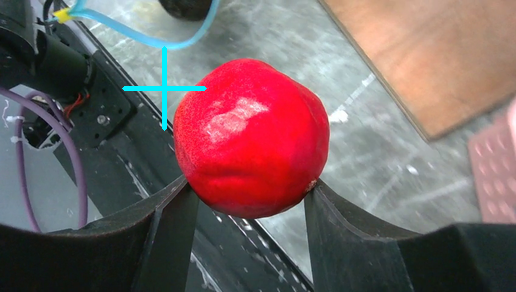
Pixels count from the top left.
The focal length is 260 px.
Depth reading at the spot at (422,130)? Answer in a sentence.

Seen from the camera, the spot at (422,130) lies at a depth of 9.0in.

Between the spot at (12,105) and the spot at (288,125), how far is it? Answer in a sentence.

Between the spot at (288,125) and the spot at (12,105), the distance is 17.0in.

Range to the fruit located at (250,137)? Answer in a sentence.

The distance from the camera to the fruit located at (250,137) is 3.9in.

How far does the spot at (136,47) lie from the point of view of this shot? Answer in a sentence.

The photo places the spot at (136,47) at a depth of 13.3in.

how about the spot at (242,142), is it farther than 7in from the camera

No.

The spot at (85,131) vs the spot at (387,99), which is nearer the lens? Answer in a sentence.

Weighing the spot at (85,131) against the spot at (387,99) for camera distance, the nearer is the spot at (387,99).

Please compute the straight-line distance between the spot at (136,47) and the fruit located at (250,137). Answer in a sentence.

From the spot at (136,47) to the fruit located at (250,137) it is 12.2in.

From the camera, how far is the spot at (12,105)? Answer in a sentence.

As far as I can tell, the spot at (12,105) is 13.9in from the camera.

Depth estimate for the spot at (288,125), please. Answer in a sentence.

The depth at the spot at (288,125) is 4.0in.

